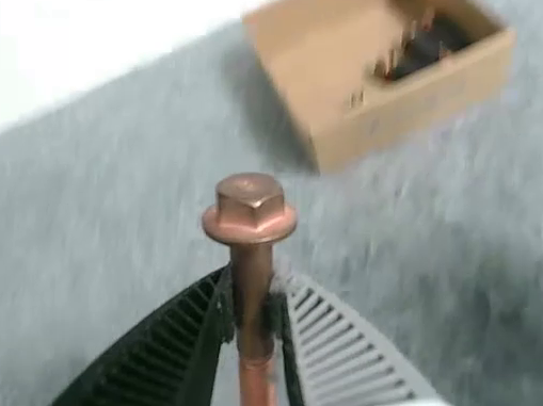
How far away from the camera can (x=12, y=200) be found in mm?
426

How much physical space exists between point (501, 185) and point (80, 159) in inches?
13.65

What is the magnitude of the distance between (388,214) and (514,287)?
0.088 m

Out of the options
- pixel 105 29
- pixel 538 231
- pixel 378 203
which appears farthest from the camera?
pixel 105 29

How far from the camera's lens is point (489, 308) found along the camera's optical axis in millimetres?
288

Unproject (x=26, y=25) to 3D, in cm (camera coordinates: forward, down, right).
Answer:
(42.9, -16.0, -22.1)

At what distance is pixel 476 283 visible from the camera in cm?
29.7

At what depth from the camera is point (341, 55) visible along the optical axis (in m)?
0.428

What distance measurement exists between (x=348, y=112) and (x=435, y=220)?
9.3 cm

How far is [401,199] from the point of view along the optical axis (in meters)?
0.340

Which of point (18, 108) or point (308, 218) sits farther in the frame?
point (18, 108)

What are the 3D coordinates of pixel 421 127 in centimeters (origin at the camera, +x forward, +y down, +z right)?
(36.5, -5.7, 11.3)

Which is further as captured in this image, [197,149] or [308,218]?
[197,149]

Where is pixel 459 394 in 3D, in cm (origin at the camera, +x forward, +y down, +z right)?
(26.7, 10.5, 10.3)

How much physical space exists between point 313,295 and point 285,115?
31.0 cm

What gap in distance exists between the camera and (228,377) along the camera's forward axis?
11.73 inches

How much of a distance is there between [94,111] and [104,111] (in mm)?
11

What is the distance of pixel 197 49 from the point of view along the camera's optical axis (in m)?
0.482

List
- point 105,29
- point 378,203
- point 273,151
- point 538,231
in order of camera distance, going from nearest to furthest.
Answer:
point 538,231 → point 378,203 → point 273,151 → point 105,29

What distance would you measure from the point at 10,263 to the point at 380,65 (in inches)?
13.36

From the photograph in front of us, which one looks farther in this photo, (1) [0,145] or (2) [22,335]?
(1) [0,145]

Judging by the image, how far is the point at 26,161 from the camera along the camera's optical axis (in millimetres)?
450

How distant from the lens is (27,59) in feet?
1.481
